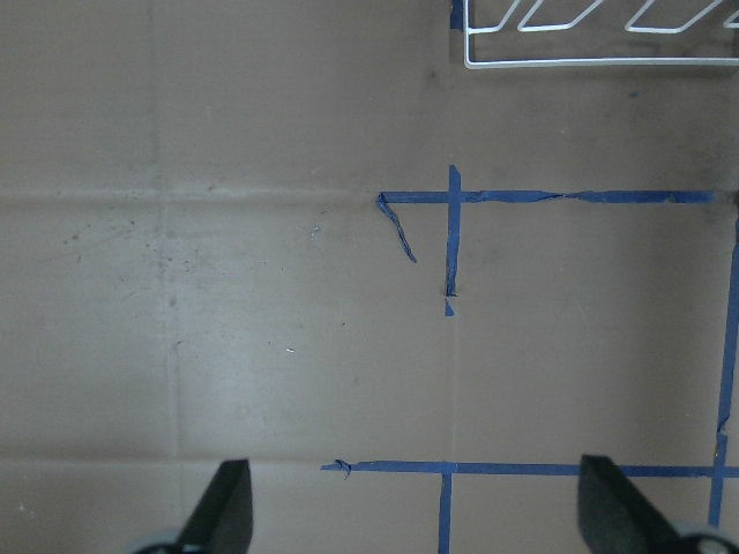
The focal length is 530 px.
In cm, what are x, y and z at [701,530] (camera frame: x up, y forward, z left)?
(-23.2, 47.8, -29.4)

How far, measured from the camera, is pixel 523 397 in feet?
1.545

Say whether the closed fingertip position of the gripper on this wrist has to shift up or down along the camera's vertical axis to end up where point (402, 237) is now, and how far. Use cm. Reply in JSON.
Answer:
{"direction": "up", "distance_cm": 9.2}

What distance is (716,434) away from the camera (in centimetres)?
46.9

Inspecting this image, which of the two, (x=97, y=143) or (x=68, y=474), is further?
(x=68, y=474)

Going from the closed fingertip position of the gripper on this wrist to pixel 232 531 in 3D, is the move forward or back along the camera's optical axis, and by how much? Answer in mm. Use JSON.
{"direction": "back", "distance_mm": 34}

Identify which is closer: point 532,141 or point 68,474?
point 532,141

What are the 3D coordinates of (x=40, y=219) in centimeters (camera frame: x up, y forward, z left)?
(4.8, 46.7, 29.4)

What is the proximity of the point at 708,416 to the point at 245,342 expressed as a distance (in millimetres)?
413

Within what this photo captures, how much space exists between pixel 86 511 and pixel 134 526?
0.048m

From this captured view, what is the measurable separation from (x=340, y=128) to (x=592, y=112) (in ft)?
0.685

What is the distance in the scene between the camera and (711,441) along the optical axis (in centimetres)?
47.0

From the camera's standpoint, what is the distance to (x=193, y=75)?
0.446 meters

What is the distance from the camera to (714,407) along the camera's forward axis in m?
0.466

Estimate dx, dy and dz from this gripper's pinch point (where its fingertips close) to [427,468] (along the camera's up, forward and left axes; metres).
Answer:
(-0.115, 0.322, -0.036)

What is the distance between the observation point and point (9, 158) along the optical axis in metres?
0.461

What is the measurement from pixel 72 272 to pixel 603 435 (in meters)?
0.492

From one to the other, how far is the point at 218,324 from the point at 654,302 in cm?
37.8

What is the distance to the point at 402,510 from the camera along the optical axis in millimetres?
489

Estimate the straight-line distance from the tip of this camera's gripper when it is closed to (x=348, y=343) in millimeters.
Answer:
314

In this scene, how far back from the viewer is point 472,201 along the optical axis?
0.451 metres

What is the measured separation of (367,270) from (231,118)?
172 mm

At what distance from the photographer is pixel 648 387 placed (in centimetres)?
46.6

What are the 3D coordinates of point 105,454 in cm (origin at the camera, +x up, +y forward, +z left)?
(-16.7, 49.3, 25.0)
